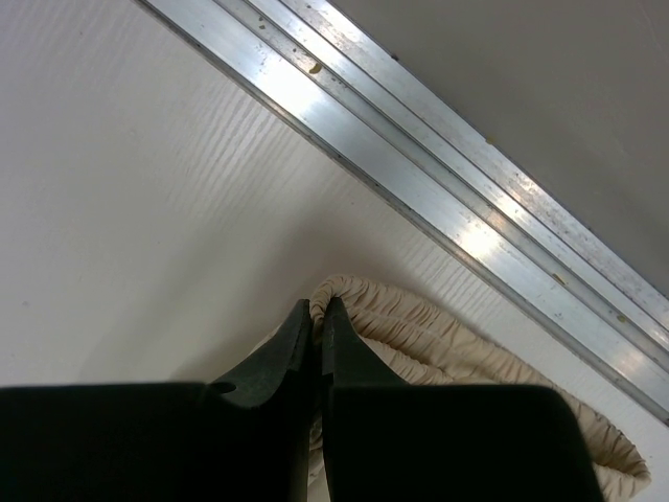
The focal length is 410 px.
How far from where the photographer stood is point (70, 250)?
21.4cm

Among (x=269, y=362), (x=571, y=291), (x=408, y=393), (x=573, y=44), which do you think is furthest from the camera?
(x=571, y=291)

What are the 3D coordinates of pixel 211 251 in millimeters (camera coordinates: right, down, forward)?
(-66, -1, 217)

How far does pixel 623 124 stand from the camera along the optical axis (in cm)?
21.8

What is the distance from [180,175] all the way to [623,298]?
267mm

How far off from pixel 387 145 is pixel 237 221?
87 mm

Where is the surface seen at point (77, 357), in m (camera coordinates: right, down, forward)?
(-0.146, 0.058, 0.231)

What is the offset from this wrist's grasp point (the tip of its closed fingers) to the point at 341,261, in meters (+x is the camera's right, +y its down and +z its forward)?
(0.008, -0.015, 0.072)

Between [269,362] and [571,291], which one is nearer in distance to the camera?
[269,362]

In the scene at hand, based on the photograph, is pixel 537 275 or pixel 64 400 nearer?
pixel 64 400

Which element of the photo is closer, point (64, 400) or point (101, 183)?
point (64, 400)

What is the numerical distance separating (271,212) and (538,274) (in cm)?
15.9

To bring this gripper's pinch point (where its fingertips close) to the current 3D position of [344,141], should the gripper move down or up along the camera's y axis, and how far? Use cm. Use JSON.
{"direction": "up", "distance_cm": 7.7}

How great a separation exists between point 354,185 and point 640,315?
0.658 ft

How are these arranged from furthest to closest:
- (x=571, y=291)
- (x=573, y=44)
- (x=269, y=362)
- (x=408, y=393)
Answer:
(x=571, y=291) → (x=573, y=44) → (x=269, y=362) → (x=408, y=393)

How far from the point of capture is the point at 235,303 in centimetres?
22.5

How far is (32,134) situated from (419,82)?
19.2 cm

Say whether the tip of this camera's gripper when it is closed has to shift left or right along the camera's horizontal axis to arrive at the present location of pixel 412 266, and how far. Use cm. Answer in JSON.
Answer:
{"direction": "right", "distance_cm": 4.6}

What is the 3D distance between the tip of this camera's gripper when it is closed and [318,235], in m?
0.074

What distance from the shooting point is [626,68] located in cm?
21.0

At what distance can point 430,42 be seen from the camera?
0.663 feet

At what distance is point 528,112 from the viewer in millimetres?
215

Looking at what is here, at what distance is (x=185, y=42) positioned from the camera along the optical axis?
18.9 centimetres

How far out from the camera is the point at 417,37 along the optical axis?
7.92 inches

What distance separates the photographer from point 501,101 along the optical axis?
0.212 metres

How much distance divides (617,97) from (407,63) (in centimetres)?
11.3

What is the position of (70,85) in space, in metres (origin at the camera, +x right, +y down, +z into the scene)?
(-0.125, -0.079, 0.192)
